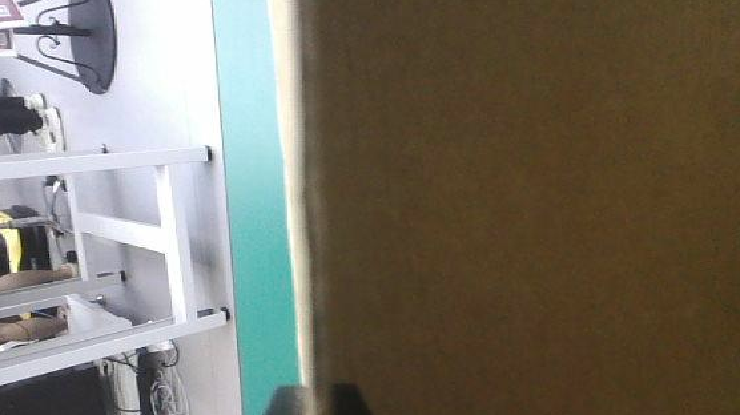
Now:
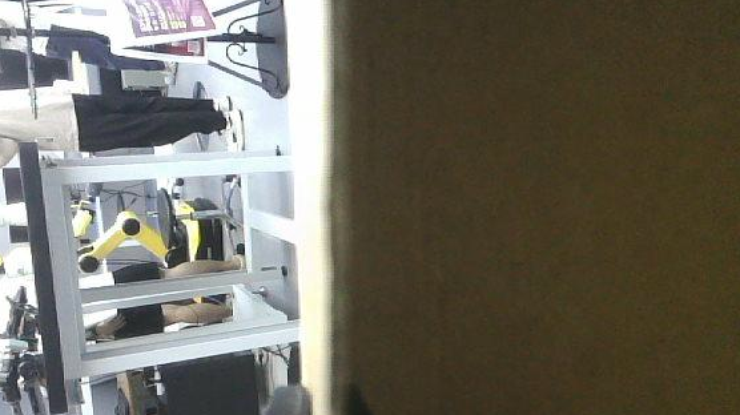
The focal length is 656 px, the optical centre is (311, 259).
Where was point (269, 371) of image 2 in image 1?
[116, 382]
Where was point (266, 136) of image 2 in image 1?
[90, 134]
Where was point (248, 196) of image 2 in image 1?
[75, 199]
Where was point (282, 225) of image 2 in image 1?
[118, 227]
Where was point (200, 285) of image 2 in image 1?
[28, 298]
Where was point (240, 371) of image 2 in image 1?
[83, 386]
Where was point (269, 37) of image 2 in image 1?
[84, 30]
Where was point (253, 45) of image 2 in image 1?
[66, 38]
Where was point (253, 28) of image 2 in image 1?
[64, 20]
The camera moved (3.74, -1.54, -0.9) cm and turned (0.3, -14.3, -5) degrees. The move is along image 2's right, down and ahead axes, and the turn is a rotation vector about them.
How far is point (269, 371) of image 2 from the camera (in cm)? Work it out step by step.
Same point in image 1: (116, 382)
Lens distortion: small
Without the rotation = (116, 382) rotated by (-0.3, 14.3, 5) degrees = (275, 370)
Disparity in x = 275 − 269 = 6 px, too small to triangulate
Depth by eye ≈ 348.4 cm
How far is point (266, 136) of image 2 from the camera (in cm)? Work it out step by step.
Same point in image 1: (90, 134)
Lens distortion: small
Without the rotation = (90, 134) rotated by (-0.3, 14.3, 5) degrees = (272, 133)
Disparity in x = 272 − 266 = 6 px, too small to triangulate
Depth by eye ≈ 350.6 cm
